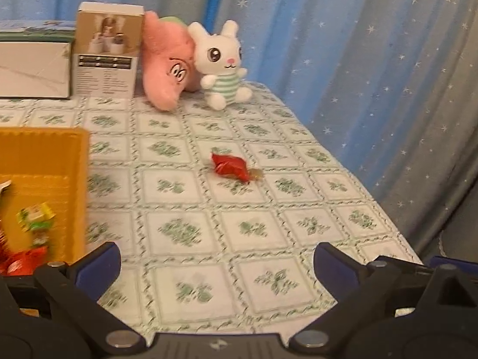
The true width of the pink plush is 0.11 m.
